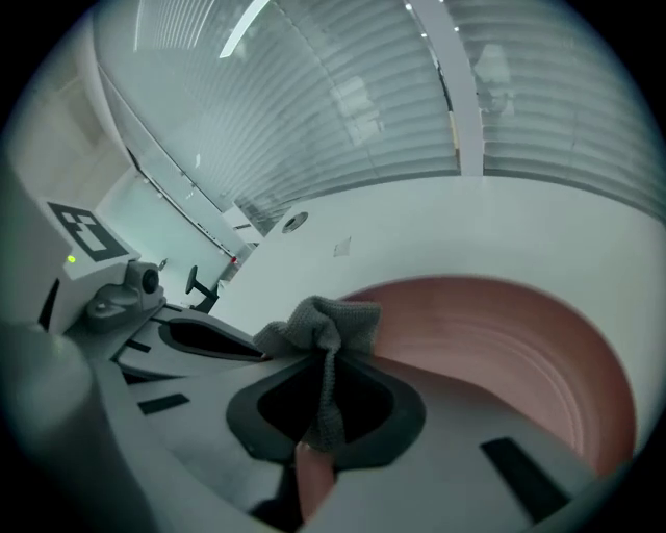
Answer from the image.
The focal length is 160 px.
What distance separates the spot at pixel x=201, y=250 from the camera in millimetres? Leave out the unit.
1600
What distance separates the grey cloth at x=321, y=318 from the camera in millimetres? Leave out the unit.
106
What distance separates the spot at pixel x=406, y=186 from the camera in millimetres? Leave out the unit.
204
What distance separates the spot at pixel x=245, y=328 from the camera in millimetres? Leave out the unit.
197
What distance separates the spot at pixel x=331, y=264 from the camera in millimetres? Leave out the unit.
184
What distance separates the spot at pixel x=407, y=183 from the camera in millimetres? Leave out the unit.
208
